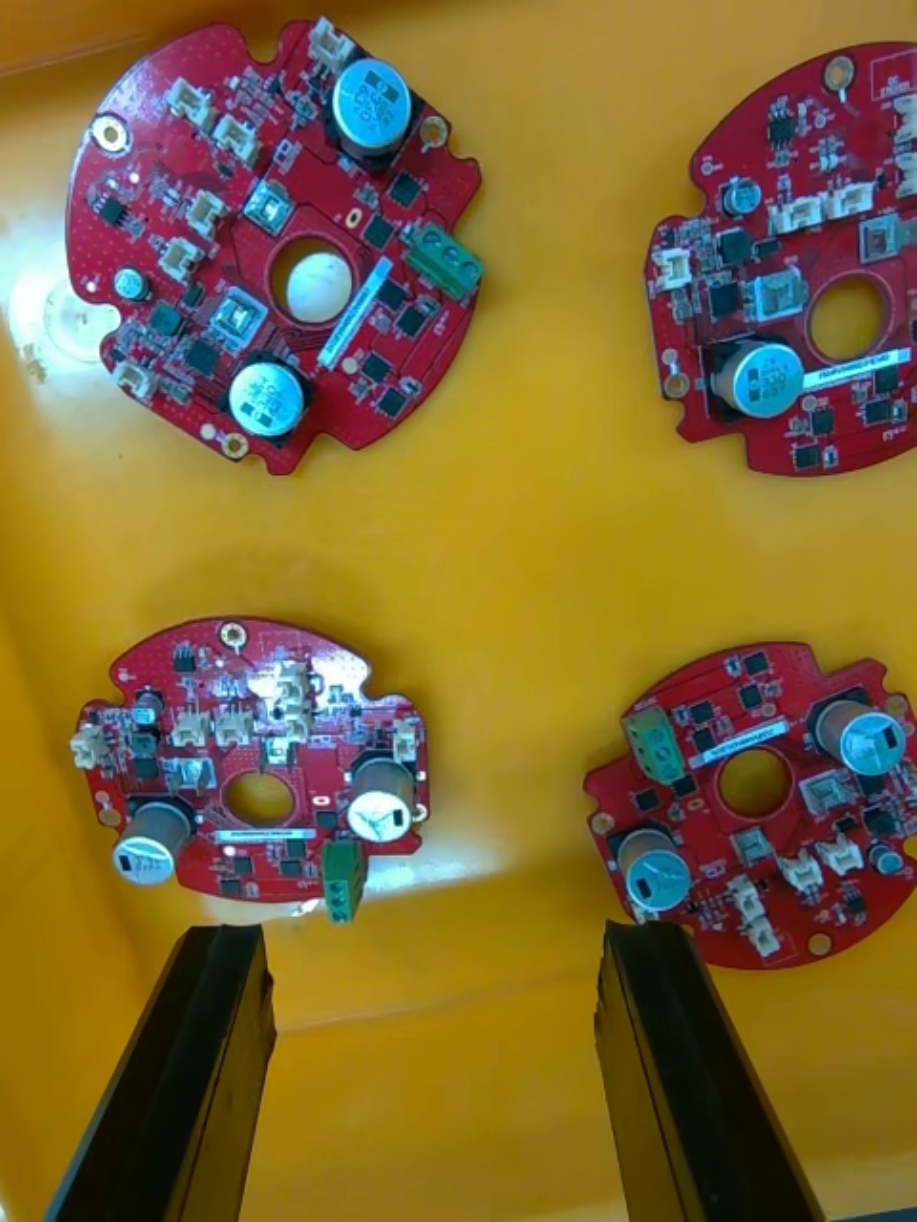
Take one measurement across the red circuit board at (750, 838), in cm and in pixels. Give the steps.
Physical size ≈ 9.0 cm
Endpoints: (750, 646), (750, 967)
Size in the image = 967 − 646 = 321 px
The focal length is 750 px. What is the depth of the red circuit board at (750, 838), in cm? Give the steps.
Distance = focal length × physical size / size in the image = 750 × 9.0 / 321 = 21.0 cm
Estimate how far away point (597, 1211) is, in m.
0.17
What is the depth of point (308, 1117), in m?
0.20
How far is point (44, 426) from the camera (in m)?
0.18
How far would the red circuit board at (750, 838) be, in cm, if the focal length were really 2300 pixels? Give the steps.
Distance = focal length × physical size / size in the image = 2300 × 9.0 / 321 = 64.5 cm
